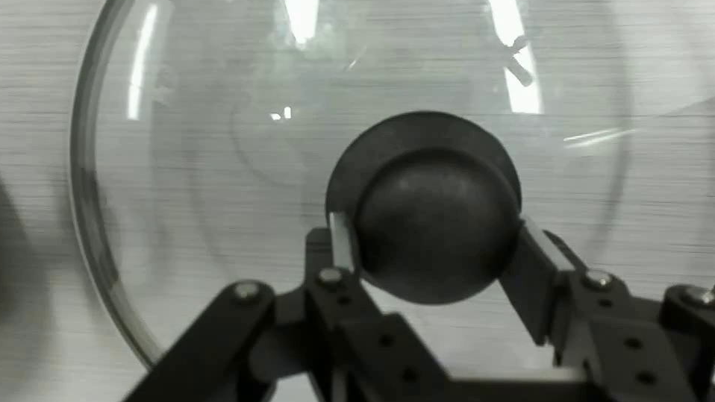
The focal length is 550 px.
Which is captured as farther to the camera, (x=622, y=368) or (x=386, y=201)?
(x=386, y=201)

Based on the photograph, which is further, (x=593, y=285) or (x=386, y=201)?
(x=386, y=201)

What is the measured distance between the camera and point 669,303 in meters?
0.124

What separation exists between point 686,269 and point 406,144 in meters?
0.190

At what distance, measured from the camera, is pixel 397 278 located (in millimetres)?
160

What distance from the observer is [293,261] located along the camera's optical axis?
0.285 metres

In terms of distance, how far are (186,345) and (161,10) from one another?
0.187 m

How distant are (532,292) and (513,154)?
0.121 m

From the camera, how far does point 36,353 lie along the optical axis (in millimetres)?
326

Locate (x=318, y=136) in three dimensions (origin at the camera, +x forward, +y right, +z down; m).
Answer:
(0.256, -0.019, -0.030)

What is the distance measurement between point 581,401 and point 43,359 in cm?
33.2

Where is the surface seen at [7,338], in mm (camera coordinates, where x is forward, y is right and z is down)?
(322, -212, 84)

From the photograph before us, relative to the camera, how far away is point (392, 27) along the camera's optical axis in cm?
23.8

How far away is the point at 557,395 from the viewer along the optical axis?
9.6cm

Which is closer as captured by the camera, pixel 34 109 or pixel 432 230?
pixel 432 230

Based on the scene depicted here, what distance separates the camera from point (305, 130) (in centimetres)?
25.6

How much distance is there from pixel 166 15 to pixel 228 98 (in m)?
0.045

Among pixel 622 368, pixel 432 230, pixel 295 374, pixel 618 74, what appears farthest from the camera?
pixel 618 74

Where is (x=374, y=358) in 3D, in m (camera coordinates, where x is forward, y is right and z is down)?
(0.093, 0.003, 0.026)

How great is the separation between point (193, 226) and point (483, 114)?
0.154 metres

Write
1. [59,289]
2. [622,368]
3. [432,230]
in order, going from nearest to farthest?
1. [622,368]
2. [432,230]
3. [59,289]

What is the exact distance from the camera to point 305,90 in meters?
0.248

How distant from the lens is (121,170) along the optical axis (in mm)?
271
